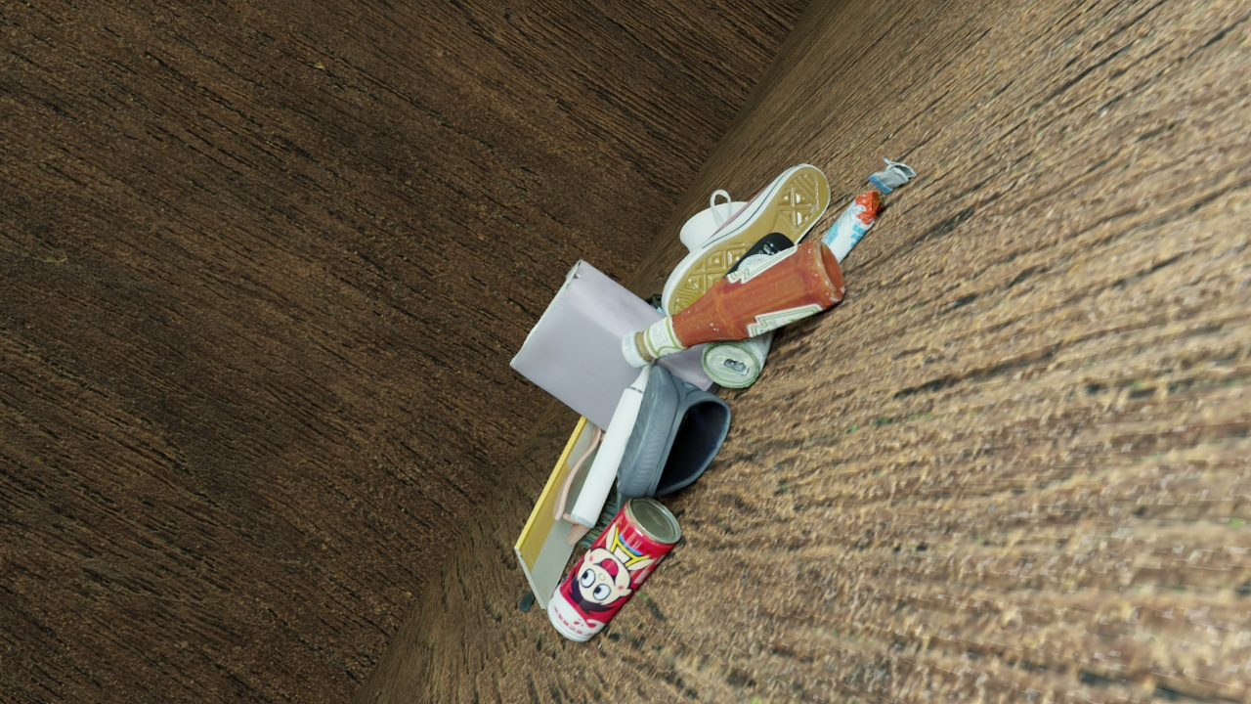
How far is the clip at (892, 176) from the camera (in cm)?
78.7
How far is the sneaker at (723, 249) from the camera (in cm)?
101.5
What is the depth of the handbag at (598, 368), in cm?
97.8
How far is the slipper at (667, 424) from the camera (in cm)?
77.9
